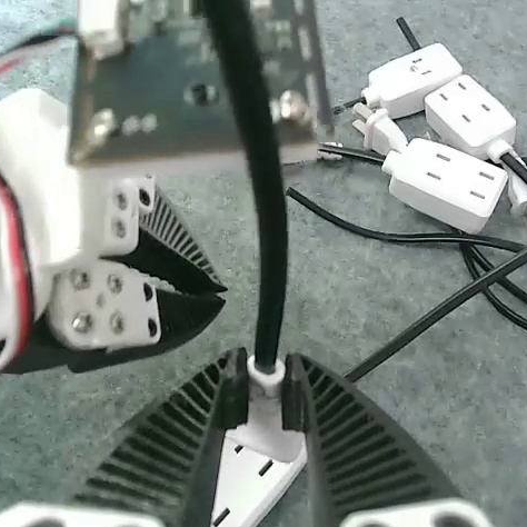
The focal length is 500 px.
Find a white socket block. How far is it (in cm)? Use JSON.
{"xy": [469, 119], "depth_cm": 26.8}
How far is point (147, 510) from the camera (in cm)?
7.6
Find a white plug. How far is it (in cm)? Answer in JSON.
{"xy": [447, 184], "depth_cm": 23.4}
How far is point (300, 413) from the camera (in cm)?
11.4
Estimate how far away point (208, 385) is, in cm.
11.0
